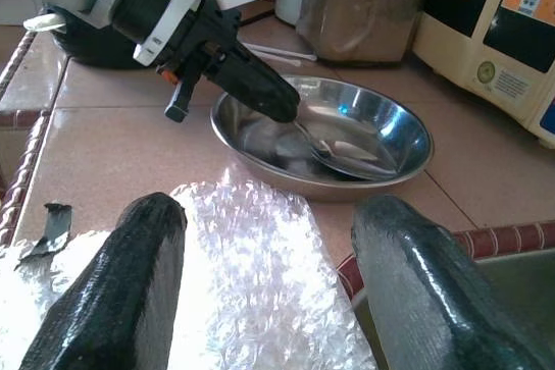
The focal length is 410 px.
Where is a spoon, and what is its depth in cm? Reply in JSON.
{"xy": [346, 157], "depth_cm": 32.0}
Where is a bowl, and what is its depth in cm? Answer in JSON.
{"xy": [272, 149], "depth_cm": 32.8}
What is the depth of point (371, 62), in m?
0.475
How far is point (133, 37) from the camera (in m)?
0.273
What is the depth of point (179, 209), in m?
0.100
